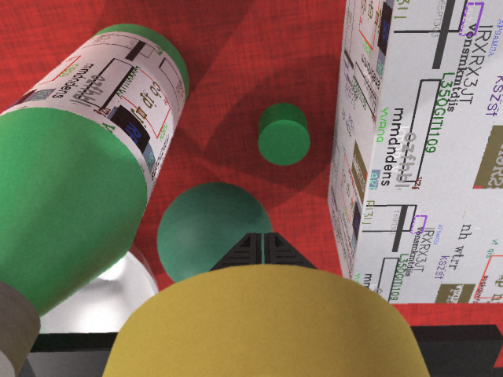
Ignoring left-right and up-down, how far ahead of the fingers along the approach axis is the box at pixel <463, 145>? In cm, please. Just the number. 1.6
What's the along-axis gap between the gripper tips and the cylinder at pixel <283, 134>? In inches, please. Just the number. 3.2
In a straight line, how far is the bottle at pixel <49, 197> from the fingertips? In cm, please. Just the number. 7.3
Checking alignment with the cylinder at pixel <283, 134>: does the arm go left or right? right
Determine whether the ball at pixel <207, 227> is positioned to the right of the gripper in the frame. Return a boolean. False
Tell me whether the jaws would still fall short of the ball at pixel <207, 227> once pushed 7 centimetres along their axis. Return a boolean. False
